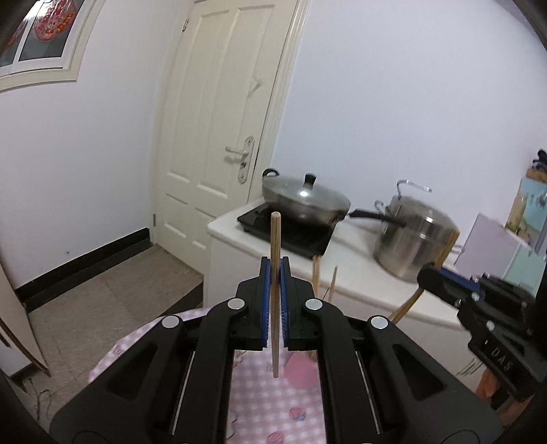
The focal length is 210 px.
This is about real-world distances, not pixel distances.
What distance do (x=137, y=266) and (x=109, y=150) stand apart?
0.85m

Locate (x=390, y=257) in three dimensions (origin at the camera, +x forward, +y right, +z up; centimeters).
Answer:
(58.8, 36.6, -14.8)

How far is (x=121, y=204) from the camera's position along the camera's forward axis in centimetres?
125.6

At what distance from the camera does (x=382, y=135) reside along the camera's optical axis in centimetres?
77.3

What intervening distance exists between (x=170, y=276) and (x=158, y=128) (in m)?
1.05

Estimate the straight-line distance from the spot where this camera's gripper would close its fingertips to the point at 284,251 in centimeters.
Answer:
47.6

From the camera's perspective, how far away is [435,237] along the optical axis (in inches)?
19.15

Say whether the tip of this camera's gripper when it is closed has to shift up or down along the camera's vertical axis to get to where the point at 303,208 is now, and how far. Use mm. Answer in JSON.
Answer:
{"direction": "up", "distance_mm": 40}

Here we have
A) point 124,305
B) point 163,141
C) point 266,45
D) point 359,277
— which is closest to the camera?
point 359,277

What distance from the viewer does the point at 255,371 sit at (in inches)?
11.95

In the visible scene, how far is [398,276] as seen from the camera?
57.3cm

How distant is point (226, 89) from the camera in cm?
98.9

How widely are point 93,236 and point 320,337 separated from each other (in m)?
1.66

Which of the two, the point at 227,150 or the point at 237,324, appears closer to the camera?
the point at 237,324

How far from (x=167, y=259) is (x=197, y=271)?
0.894 ft

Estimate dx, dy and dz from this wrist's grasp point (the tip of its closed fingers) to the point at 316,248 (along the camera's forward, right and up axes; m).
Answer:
(0.446, 0.116, -0.072)

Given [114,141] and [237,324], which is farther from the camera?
[114,141]

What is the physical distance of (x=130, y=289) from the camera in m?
1.07

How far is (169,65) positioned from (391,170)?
1512mm

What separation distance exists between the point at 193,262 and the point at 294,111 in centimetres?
121.4

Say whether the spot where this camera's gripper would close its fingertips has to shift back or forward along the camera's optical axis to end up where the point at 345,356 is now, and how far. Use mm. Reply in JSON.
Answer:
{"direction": "back", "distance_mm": 80}

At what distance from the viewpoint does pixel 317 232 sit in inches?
26.56

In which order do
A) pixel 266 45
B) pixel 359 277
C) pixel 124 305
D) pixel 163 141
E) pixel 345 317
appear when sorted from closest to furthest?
pixel 345 317 → pixel 359 277 → pixel 266 45 → pixel 124 305 → pixel 163 141

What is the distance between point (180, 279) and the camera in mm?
1331

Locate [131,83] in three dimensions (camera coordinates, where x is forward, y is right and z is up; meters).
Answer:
(0.945, -0.936, 0.829)

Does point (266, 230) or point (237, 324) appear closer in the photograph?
point (237, 324)

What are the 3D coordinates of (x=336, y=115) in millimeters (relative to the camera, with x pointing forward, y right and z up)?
(826, 268, 412)
